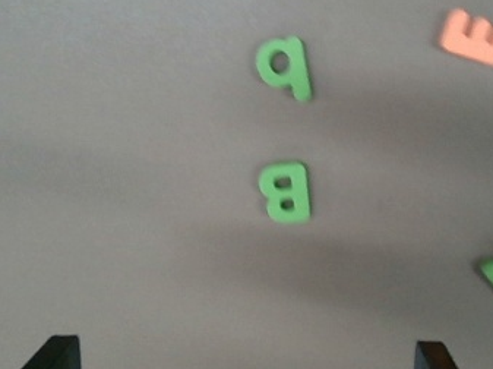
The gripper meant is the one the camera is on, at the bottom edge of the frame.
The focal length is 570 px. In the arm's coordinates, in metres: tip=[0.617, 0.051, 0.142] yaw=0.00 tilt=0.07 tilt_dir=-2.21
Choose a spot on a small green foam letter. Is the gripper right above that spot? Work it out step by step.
Small green foam letter: at (284, 182)
Where the gripper would land: (276, 227)
Gap right in the picture ≈ 0.005 m
Gap up in the picture ≈ 0.026 m
Picture right, in the arm's axes = (cos(yaw), sin(yaw)) = (cos(0.00), sin(0.00)) = (1.000, 0.000)
Picture up, in the arm's axes = (-sin(yaw), cos(yaw)) = (0.000, 1.000)
Move = gap right · picture right + gap up · picture up = 0.005 · (1.000, 0.000) + 0.026 · (0.000, 1.000) = (0.005, 0.026) m
New position = tip + move = (0.617, 0.051) + (0.005, 0.026) = (0.622, 0.077) m
Length of the move = √(0.005² + 0.026²) = 0.026 m
Lined up (within 0.02 m)? 0.026 ≥ 0.02, so no
